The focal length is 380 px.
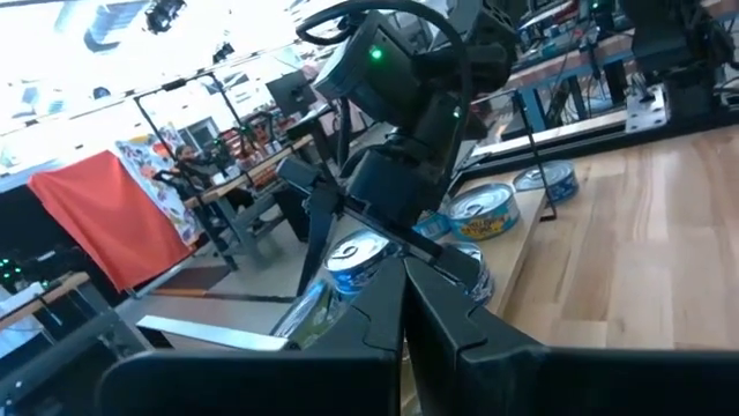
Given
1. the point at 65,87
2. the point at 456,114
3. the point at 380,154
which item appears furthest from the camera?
the point at 65,87

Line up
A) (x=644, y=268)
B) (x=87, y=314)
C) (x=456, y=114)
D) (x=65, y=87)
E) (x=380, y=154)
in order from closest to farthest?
(x=380, y=154) < (x=456, y=114) < (x=644, y=268) < (x=87, y=314) < (x=65, y=87)

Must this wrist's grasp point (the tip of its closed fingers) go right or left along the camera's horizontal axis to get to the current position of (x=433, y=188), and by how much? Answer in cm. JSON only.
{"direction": "right", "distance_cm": 3.7}

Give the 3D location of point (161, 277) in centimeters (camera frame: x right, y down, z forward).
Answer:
(-259.4, 81.4, 457.7)

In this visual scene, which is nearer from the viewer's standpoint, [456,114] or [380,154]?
[380,154]

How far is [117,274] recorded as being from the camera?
4220 mm

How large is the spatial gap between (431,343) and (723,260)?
0.378 m

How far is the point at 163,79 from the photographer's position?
449.9 cm

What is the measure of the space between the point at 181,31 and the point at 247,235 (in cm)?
277.6

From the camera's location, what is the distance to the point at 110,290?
13.783 feet

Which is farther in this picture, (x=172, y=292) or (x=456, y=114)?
(x=172, y=292)

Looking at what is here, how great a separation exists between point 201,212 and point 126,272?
54.65 inches

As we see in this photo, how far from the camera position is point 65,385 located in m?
2.088

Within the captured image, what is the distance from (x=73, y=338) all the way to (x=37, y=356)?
20.8 cm

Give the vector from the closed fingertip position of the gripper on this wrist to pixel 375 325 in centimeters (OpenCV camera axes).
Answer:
(-0.9, 0.1, -4.4)

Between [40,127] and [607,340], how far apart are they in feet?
17.876

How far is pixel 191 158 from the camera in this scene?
387.4 centimetres

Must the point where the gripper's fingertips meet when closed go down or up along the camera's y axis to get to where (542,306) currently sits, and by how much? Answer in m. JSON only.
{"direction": "down", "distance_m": 0.074}

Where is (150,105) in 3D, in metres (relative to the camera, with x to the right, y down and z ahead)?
(-2.656, -1.273, 4.458)

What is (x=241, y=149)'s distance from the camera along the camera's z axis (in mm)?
3947

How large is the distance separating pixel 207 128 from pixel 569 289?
4553 mm

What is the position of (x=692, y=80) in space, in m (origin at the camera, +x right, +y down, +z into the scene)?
(0.434, -0.178, 0.501)

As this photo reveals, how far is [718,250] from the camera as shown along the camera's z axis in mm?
329

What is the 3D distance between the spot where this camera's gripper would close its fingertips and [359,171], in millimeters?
178

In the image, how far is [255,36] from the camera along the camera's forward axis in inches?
188.56

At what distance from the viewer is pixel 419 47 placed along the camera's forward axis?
0.320 metres

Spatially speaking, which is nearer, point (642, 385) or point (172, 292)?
point (642, 385)
